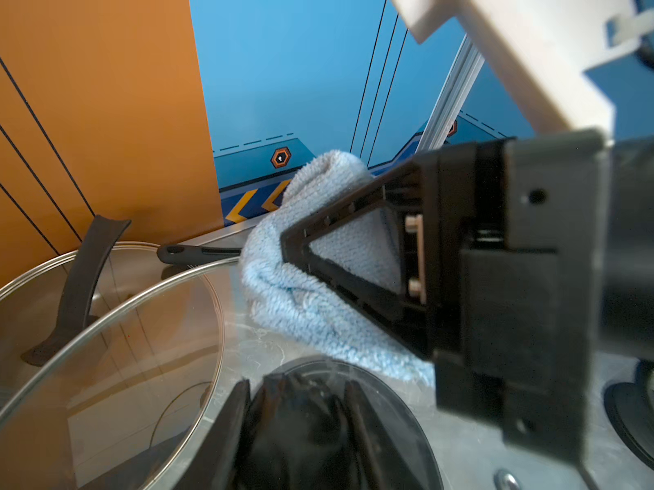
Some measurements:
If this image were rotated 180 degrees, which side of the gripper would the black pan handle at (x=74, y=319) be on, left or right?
Right
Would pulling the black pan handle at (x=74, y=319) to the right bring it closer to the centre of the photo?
Yes
